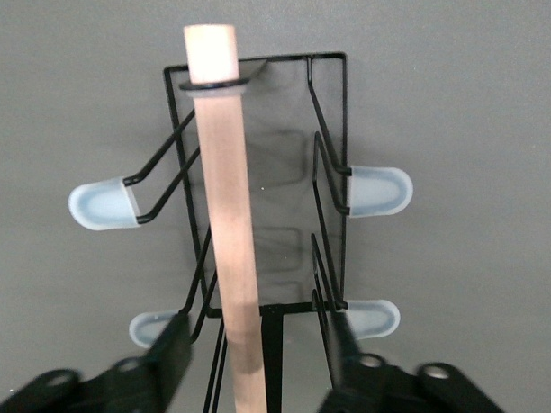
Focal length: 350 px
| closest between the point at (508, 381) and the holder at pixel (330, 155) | the holder at pixel (330, 155) |
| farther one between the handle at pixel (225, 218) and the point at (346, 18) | the point at (346, 18) |
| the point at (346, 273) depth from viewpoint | 32.4 cm |
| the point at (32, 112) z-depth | 27.2 cm |
